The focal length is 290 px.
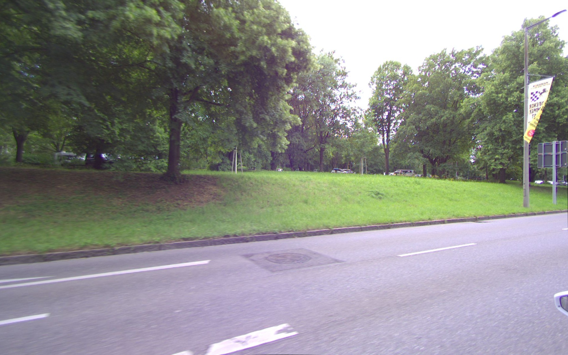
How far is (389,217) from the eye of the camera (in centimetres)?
1098

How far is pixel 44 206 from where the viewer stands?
30.0 ft

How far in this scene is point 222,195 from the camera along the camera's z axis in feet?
40.6

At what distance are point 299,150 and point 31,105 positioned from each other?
33.2 metres

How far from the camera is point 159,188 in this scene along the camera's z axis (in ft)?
38.8

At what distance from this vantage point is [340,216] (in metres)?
10.6

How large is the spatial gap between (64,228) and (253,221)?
5054mm

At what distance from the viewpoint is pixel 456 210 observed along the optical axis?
1355 cm

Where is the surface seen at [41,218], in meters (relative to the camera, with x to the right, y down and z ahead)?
(-7.10, 1.08, 8.45)

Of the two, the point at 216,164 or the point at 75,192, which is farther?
the point at 216,164

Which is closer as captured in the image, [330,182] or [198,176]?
[198,176]

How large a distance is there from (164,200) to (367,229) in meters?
7.55

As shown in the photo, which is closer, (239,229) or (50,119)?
(239,229)

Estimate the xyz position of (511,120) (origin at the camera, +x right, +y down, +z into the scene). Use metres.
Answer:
(22.21, -5.55, 28.65)

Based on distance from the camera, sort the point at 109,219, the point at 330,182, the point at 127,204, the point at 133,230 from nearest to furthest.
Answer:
the point at 133,230 → the point at 109,219 → the point at 127,204 → the point at 330,182

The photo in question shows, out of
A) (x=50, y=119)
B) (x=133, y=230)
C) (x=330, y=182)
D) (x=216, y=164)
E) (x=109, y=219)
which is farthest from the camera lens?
(x=216, y=164)

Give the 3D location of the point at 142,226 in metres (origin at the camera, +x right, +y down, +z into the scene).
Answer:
(-3.99, 1.26, 8.10)

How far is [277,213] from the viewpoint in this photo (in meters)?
10.5

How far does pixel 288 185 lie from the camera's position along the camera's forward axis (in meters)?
14.9

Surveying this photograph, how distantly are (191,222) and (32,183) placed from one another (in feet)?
21.4

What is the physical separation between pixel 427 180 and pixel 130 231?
66.4 feet

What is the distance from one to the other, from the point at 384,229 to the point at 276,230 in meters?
3.87

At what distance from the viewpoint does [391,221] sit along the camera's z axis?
1097 centimetres
